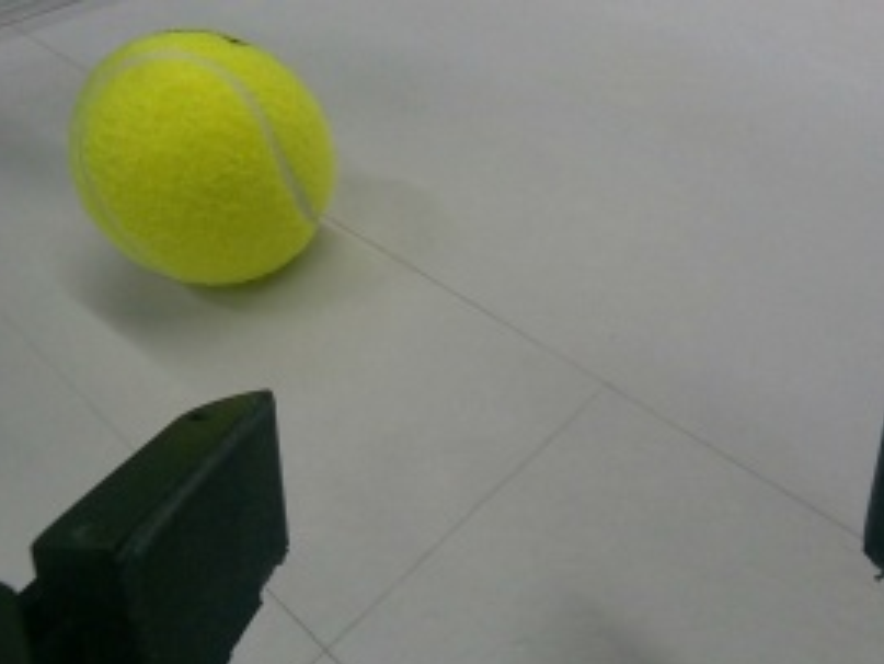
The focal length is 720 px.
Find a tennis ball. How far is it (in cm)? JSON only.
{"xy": [202, 152], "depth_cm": 17.0}
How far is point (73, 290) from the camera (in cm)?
21.5
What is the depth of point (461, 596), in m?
0.149
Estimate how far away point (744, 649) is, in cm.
14.1
